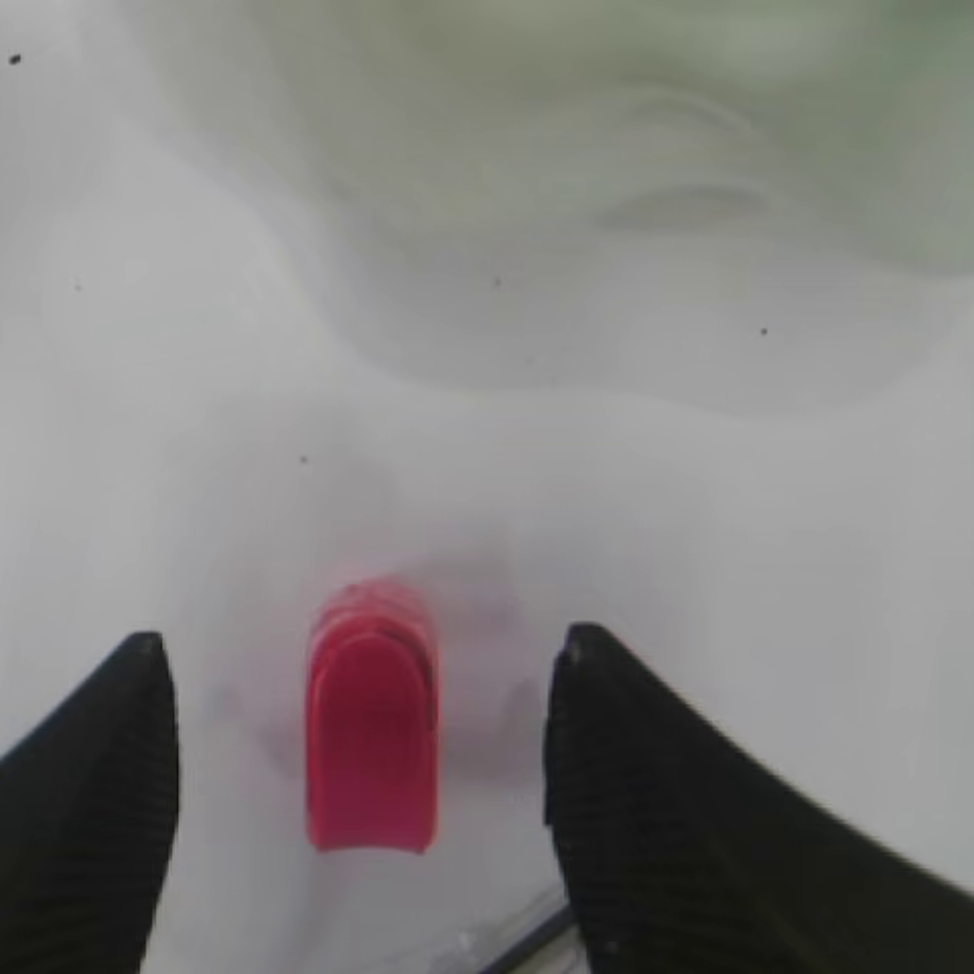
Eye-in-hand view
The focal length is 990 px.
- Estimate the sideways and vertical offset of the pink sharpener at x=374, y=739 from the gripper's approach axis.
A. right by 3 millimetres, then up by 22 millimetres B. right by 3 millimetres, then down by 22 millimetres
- B
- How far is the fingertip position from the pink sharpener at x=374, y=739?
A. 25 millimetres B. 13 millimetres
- A
